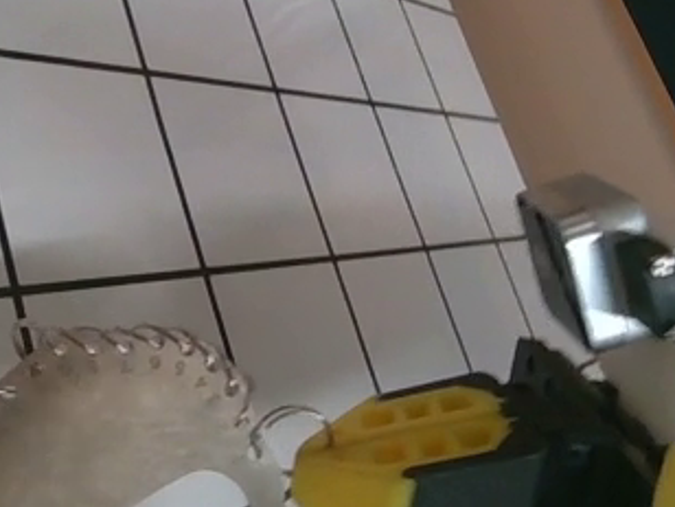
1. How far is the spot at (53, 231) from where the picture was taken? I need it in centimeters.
Roughly 32.6 centimeters.
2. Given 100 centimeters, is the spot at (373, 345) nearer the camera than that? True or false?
True.
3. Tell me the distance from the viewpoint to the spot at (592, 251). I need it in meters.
Roughly 0.239 meters.
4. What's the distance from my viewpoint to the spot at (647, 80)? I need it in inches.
Roughly 29.2 inches.
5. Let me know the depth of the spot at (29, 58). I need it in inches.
Roughly 13.6 inches.
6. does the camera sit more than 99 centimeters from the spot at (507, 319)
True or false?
False.
